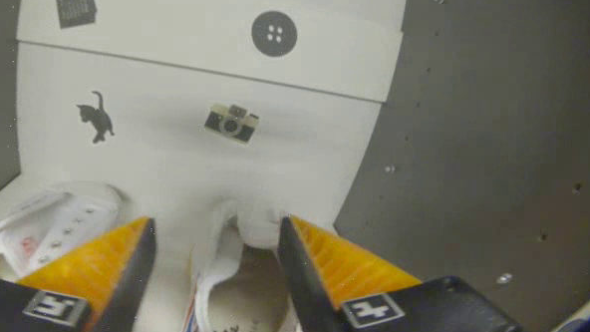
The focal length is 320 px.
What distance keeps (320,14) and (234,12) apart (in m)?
0.071

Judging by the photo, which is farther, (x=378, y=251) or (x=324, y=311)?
(x=378, y=251)

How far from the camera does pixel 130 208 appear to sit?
0.288 metres

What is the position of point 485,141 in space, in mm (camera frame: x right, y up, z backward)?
(117, 8, -169)

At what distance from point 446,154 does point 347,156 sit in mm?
119

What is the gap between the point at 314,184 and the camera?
0.317 metres

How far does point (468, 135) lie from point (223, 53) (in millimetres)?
195

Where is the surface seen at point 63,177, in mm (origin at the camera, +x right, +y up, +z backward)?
(-224, -26, -260)

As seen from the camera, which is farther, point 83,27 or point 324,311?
point 83,27

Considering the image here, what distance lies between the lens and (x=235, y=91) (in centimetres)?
25.2

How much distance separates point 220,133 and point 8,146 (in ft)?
0.687

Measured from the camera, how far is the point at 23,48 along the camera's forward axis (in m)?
0.185

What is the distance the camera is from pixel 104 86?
0.224 meters

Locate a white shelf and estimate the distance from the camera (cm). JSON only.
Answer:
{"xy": [205, 33], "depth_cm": 22.1}

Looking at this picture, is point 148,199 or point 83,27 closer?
point 83,27

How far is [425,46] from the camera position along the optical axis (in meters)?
0.229

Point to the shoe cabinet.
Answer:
[514,62]

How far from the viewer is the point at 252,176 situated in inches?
11.71

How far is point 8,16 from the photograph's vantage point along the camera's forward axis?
0.497 feet
